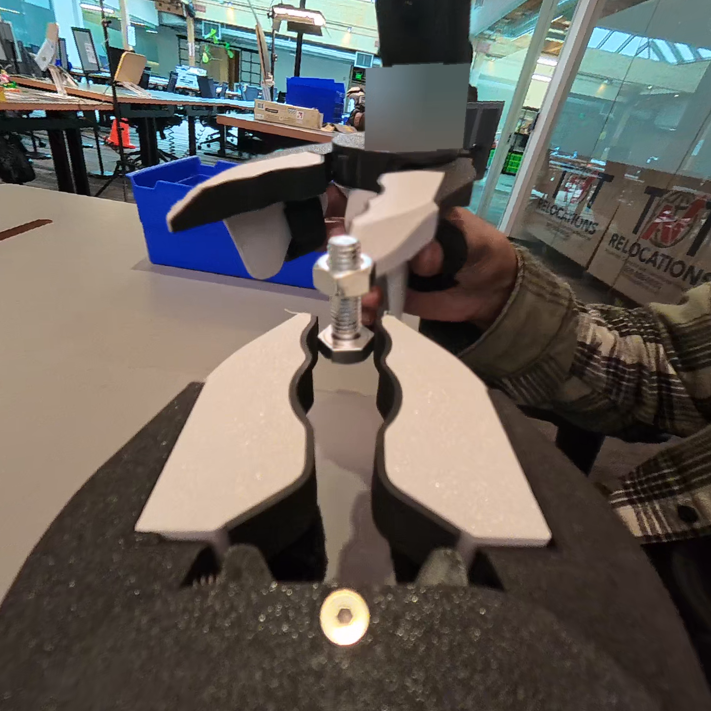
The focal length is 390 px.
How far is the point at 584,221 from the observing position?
320.9 centimetres

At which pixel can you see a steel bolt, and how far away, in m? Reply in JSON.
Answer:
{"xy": [343, 307], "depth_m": 0.120}

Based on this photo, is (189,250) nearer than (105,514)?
No

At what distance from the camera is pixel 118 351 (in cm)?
32.0

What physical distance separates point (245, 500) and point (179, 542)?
1.1cm

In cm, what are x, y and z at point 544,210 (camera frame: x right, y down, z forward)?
(181.1, -139.8, 376.6)

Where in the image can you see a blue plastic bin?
(208, 231)

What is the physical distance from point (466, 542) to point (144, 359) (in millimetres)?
319

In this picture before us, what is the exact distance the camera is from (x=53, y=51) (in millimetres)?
2188

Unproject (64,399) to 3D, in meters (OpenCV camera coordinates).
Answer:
(-0.201, 0.030, 0.265)

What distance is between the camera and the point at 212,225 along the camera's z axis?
44.3cm

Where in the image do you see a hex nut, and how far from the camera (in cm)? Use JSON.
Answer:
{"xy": [343, 277], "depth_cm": 11.4}

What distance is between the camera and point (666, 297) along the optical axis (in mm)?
2378

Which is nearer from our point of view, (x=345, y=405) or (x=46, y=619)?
(x=46, y=619)

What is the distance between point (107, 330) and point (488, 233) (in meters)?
0.324

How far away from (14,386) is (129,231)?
1.197 feet

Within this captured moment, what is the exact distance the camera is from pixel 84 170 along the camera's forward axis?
2.850m

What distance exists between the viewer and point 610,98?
3.146 meters

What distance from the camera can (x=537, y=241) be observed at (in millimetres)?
3949

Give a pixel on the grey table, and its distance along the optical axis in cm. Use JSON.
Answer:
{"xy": [35, 337], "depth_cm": 31.8}

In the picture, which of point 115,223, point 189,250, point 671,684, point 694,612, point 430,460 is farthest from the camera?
point 115,223
